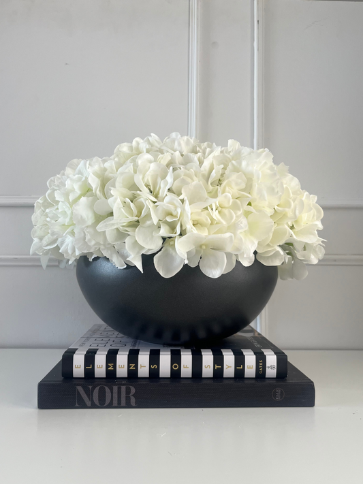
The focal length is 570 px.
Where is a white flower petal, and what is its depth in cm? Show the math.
Pixel: (168, 261)
Endpoints: (167, 278), (168, 244)
Size in pixels = sqrt((168 - 167)^2 + (278 - 244)^2) = 34 px
Real size ≈ 3.7 cm
Distance from the camera = focal length * real size / size in pixels = 570 * 3.7 / 34 = 62.0 cm
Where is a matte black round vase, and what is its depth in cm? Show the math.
Pixel: (175, 299)
Endpoints: (84, 295), (266, 302)
Size in pixels = sqrt((266 - 84)^2 + (302 - 295)^2) = 182 px
Real size ≈ 22.0 cm
Distance from the camera = focal length * real size / size in pixels = 570 * 22.0 / 182 = 68.9 cm
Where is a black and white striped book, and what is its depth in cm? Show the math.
Pixel: (172, 359)
Endpoints: (62, 357), (287, 359)
Size in pixels = sqrt((287 - 62)^2 + (359 - 357)^2) = 225 px
Real size ≈ 27.1 cm
Distance from the camera = focal length * real size / size in pixels = 570 * 27.1 / 225 = 68.7 cm
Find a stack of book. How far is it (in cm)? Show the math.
Pixel: (173, 375)
Endpoints: (46, 375), (312, 383)
Size in pixels = sqrt((312 - 46)^2 + (383 - 375)^2) = 266 px
Real size ≈ 31.6 cm
Distance from the camera = focal length * real size / size in pixels = 570 * 31.6 / 266 = 67.7 cm
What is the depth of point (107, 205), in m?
0.647
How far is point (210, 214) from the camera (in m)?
0.630
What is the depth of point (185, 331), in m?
0.692
